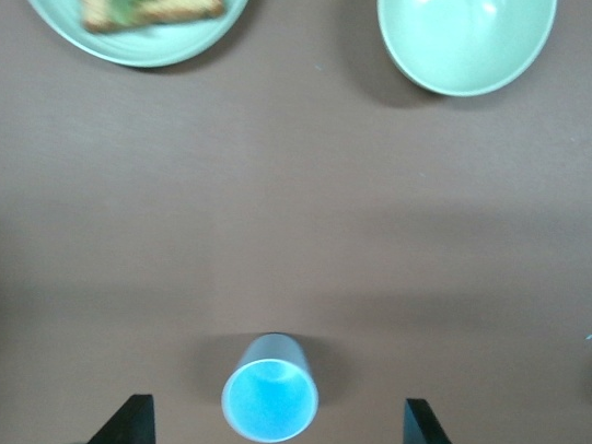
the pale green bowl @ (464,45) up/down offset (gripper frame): up 9 inches
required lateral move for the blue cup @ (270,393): left
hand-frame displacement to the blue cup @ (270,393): left 1 inch / down 4 inches / forward 10 inches
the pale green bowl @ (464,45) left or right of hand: right
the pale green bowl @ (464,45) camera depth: 14 inches
